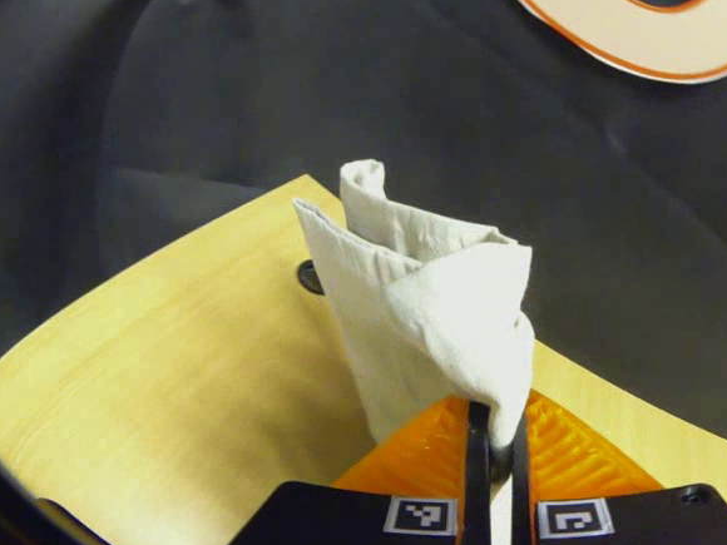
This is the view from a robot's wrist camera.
farther from camera: the spot at (271, 482) than the spot at (356, 10)? No.
Is the distance from the camera to the spot at (603, 160) greater than the distance to the spot at (364, 476)? Yes.
How much is the distance from the spot at (598, 97) to the spot at (315, 31)? [centimetres] About 35 cm.
Identify the one closer to the camera: the spot at (598, 97) or the spot at (315, 31). The spot at (598, 97).
How far does the camera sit from the spot at (479, 113)? [centimetres] About 37 cm.
How far are the spot at (356, 10) and the spot at (271, 482) from each other? [centimetres] About 57 cm.
